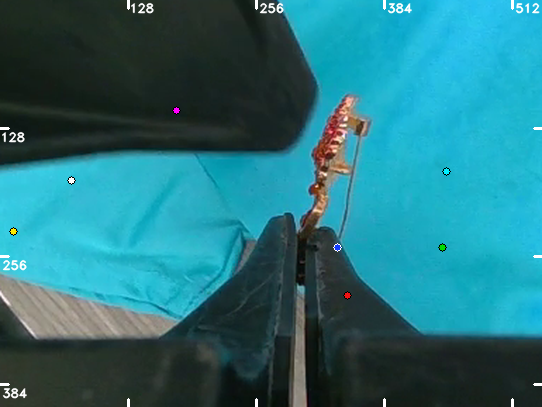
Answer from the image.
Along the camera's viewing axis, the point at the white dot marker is two hundred ninety-seven millimetres out.
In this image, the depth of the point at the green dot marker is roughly two hundred seventy-four millimetres.
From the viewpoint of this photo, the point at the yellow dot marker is two hundred ninety-five millimetres away.
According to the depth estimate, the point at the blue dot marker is one hundred twenty-eight millimetres from the camera.
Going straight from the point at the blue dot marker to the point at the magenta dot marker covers fifty-five millimetres.
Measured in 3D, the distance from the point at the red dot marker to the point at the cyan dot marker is one hundred ninety-seven millimetres.
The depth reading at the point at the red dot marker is ninety-eight millimetres.
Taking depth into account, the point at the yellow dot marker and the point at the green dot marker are two hundred millimetres apart.
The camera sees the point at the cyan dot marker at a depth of two hundred eighty millimetres.
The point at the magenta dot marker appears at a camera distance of eighty-five millimetres.
